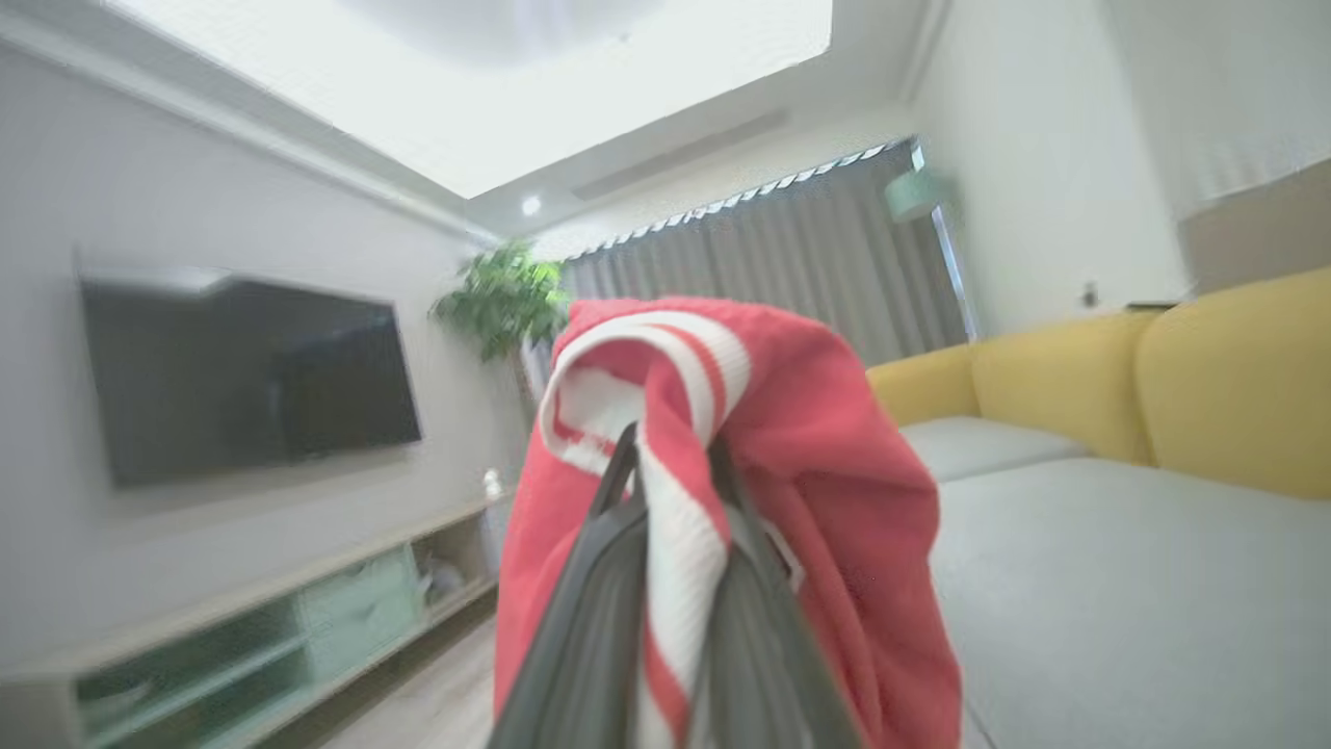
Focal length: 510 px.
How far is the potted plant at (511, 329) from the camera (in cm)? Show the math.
Physical span ≈ 68.3 cm
Edge pixels: (481, 358), (558, 284)
Span in the image = √((558 − 481)² + (358 − 284)²) = 107 px
Depth = focal length × physical span ÷ span in the image = 510 × 68.3 ÷ 107 = 325.5 cm
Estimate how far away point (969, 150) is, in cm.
255.2
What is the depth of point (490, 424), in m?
3.172
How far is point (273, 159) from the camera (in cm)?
219.0
